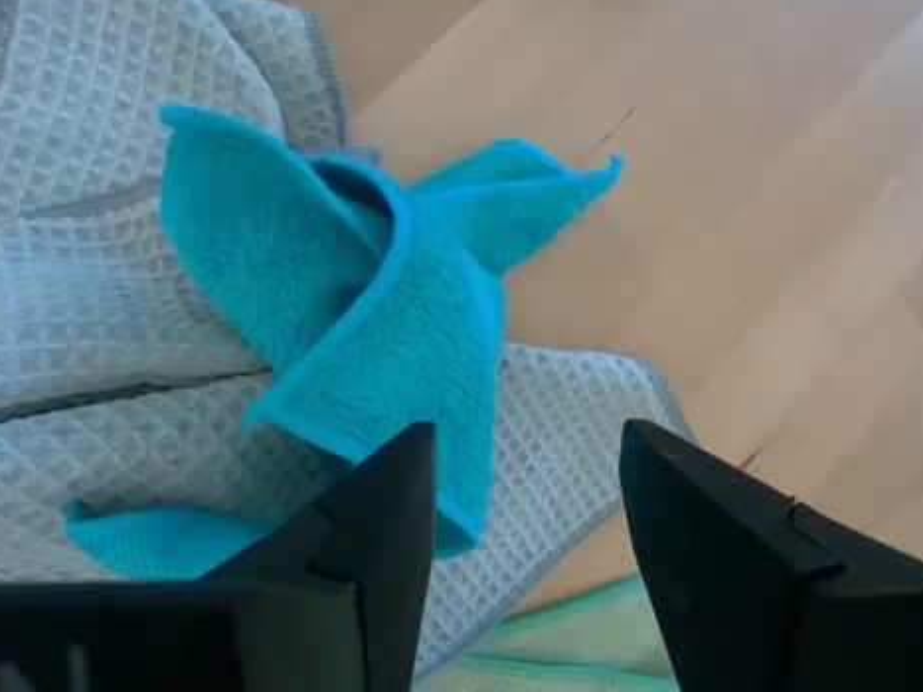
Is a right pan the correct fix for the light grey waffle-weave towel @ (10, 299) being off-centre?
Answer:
no
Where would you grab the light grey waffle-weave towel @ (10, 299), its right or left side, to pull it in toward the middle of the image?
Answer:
right
